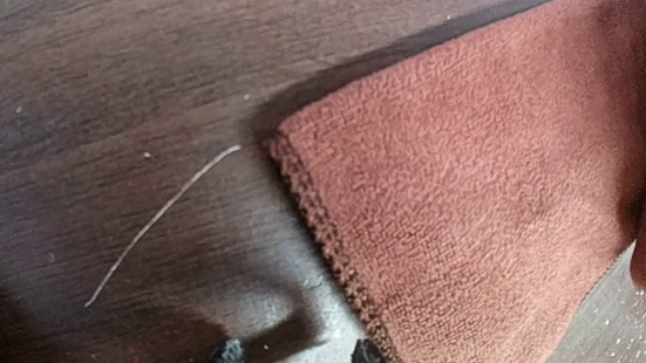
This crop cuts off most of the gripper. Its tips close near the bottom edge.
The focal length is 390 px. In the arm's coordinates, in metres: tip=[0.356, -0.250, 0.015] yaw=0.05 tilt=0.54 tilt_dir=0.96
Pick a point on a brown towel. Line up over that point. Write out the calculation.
Brown towel: pixel (469, 183)
Spot straight below the gripper: (284, 346)
Offset right in the image ≈ 0.055 m
Offset up in the image ≈ 0.045 m
Image right, in the arm's axes = (cos(yaw), sin(yaw)) = (cos(0.05), sin(0.05)) = (0.999, 0.050)
Image up, in the arm's axes = (-sin(yaw), cos(yaw)) = (-0.050, 0.999)
Move = offset right * image right + offset up * image up = 0.055 * (0.999, 0.050) + 0.045 * (-0.050, 0.999) = (0.053, 0.048) m
New position = tip + move = (0.356, -0.250) + (0.053, 0.048) = (0.409, -0.202) m
Length of the move = sqrt(0.053^2 + 0.048^2) = 0.072 m
Lined up to begin with (within 0.02 m)? 0.072 >= 0.02, so no
